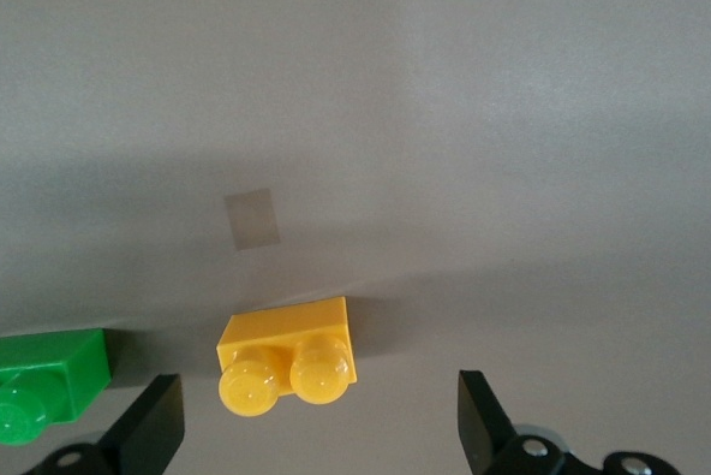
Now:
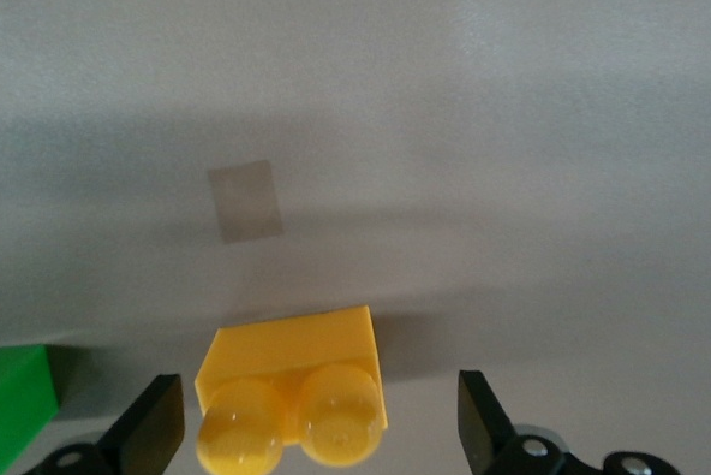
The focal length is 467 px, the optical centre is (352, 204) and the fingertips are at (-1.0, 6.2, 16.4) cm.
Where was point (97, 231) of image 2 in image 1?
[143, 242]
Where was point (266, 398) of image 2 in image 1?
[267, 359]
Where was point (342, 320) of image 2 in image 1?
[324, 307]
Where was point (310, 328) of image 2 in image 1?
[300, 313]
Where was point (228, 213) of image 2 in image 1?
[240, 228]
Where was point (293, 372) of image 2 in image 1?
[287, 341]
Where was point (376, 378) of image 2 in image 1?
[348, 346]
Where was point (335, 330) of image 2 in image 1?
[319, 313]
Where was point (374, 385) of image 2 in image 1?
[346, 351]
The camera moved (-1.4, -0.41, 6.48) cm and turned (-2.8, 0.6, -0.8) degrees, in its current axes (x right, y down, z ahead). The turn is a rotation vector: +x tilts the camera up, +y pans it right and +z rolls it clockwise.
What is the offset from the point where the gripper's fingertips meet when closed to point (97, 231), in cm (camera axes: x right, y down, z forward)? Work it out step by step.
Match in image 1: (143, 242)
Lens distortion: small
With the camera's turn undone = (143, 242) rotated by (2.8, -0.6, 0.8) degrees = (137, 216)
Disparity in x = 137 - 97 = 40 px
Pixels from centre = 137 - 352 = -215 px
Depth = (focal length * move right - pixels from centre * move ahead) / disparity = (467 * (-1.4) - (-215) * 6.48) / 40 = (-653.8 - (-1393.2)) / 40 = 739.4 / 40 = 18.5 cm
Right of the camera = (x - centre x) * depth / focal length = (97 - 352) * 18.5 / 467 = -10.1 cm
Down from the camera = (y - centre y) * depth / focal length = (231 - 204) * 18.5 / 467 = 1.1 cm
From the fingertips = (right, down, depth) - fingertips = (-10.1, 1.1, 18.5) - (-1.0, 6.2, 16.4) = (-9.1, -5.1, 2.1) cm
Is that point where the fingertips would close? no
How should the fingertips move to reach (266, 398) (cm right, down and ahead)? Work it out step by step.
Match in image 1: (267, 359)
Lens distortion: small
With the camera's turn undone = (267, 359) rotated by (2.8, -0.6, 0.8) degrees = (261, 333)
Disparity in y = 333 - 398 = -65 px
Pixels from centre = 333 - 204 = 129 px
Depth = (focal length * move down - pixels from centre * move ahead) / disparity = (467 * (-0.41) - 129 * 6.48) / (-65) = (-191.47 - 835.92) / (-65) = -1027.39 / (-65) = 15.8 cm
Right of the camera = (x - centre x) * depth / focal length = (266 - 352) * 15.8 / 467 = -2.9 cm
Down from the camera = (y - centre y) * depth / focal length = (398 - 204) * 15.8 / 467 = 6.6 cm
From the fingertips = (right, down, depth) - fingertips = (-2.9, 6.6, 15.8) - (-1.0, 6.2, 16.4) = (-1.9, 0.4, -0.6) cm
Is that point where the fingertips would close? yes
